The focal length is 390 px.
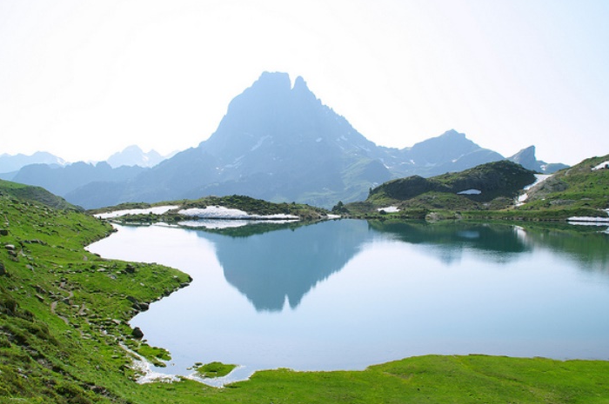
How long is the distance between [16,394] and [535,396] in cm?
3396

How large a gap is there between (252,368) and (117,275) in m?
30.8

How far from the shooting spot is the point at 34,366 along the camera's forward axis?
21949 mm

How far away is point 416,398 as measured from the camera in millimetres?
30293

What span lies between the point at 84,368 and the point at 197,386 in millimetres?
8918

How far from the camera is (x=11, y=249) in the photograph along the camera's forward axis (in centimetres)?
4701

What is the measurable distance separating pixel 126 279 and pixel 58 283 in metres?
10.5

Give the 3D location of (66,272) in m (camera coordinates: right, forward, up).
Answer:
(-32.59, 54.02, -9.62)

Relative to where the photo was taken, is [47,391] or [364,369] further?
[364,369]

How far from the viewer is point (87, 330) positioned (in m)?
38.5

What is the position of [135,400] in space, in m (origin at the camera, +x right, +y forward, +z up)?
(-10.19, 23.88, -11.93)

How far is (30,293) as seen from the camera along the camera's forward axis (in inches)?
1567

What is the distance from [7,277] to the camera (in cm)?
3836

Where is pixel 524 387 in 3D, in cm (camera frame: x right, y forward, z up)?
(1795, 3246, -1512)

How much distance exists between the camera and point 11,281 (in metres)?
38.6

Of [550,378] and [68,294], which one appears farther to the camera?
[68,294]

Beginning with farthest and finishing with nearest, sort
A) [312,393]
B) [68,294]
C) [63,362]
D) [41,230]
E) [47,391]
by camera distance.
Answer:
[41,230] > [68,294] > [312,393] > [63,362] > [47,391]

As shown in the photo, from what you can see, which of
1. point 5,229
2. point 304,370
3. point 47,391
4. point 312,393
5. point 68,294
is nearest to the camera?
point 47,391

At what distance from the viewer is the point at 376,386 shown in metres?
33.0

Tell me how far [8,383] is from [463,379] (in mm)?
32029

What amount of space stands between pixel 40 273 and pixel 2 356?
104 ft

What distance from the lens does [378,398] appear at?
1195 inches

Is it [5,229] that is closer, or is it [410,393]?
[410,393]
